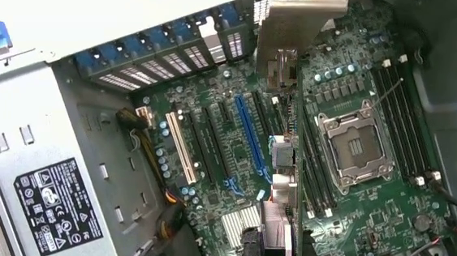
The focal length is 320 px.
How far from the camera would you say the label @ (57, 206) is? around 23.9 centimetres
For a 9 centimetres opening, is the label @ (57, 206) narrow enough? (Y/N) Y
